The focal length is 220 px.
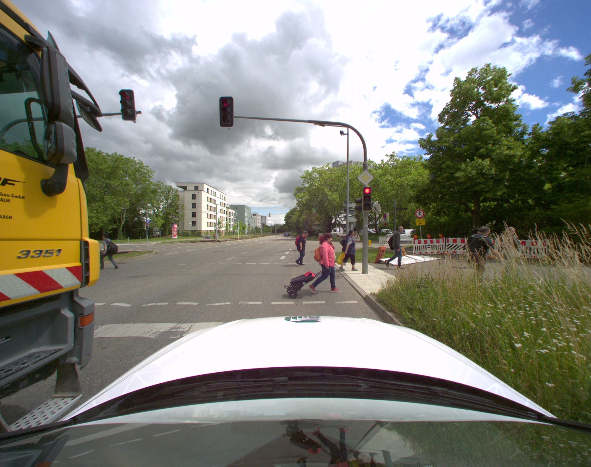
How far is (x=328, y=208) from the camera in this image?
46.1 m

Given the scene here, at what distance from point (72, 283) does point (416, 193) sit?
17665 millimetres

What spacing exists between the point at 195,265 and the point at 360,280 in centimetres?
798

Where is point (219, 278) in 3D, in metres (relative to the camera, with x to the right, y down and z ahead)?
(-2.77, 1.56, 7.64)

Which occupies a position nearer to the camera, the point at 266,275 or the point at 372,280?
the point at 372,280

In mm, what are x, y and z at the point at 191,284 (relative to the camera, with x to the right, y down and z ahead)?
(-3288, 1575, 6716)

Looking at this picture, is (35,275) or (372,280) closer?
(35,275)

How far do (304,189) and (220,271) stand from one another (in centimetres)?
3681

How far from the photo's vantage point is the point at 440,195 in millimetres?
18481

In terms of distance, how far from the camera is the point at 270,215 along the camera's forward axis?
175ft

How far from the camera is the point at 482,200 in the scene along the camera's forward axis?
50.6 feet

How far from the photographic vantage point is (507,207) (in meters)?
14.8

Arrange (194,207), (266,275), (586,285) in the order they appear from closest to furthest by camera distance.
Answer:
1. (586,285)
2. (266,275)
3. (194,207)

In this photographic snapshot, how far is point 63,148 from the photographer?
1.33m

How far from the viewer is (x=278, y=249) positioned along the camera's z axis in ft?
65.3

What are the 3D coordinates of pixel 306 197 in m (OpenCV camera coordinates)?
(1.26, -6.49, 41.74)

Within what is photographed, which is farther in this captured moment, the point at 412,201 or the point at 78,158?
the point at 412,201

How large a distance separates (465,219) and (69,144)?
73.0 ft

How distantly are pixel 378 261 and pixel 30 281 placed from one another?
10.9 metres

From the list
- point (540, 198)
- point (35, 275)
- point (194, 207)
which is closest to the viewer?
point (35, 275)

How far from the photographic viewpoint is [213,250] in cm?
1938

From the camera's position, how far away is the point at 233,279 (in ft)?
24.1

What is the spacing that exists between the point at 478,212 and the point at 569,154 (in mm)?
4844
